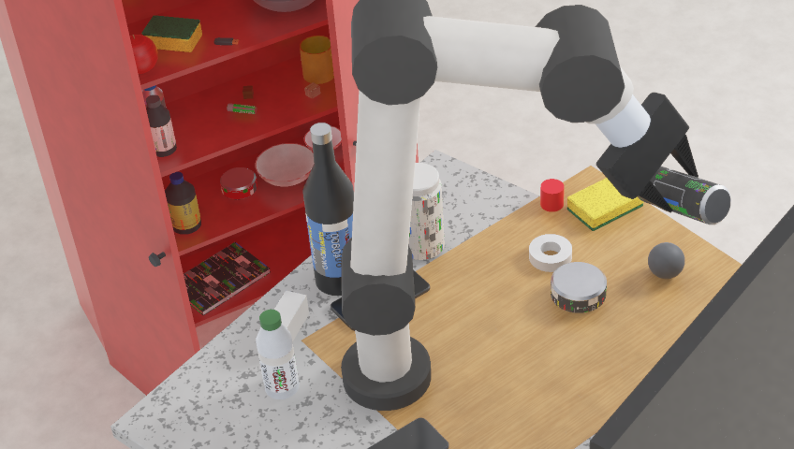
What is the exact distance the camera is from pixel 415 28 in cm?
162.4

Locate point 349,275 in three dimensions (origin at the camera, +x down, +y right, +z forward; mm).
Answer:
(69, -64, 1900)

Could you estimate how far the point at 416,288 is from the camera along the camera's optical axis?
2191mm

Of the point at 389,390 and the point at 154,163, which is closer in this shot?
the point at 389,390

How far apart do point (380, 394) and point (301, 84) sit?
1.37 m

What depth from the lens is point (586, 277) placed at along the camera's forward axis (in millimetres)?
2148

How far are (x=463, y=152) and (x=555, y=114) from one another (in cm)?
209.1

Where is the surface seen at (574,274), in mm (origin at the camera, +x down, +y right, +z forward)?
(77, 272, 2154)

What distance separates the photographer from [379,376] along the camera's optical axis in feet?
6.58

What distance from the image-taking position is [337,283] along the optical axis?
2185 mm

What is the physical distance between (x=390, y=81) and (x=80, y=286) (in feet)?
5.92

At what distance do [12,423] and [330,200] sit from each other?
55.24 inches

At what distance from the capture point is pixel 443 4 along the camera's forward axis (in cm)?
431.6

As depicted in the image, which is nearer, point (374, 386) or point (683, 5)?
point (374, 386)

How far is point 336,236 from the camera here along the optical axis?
2119 mm

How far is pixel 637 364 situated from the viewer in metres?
2.06

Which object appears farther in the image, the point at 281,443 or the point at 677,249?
the point at 677,249
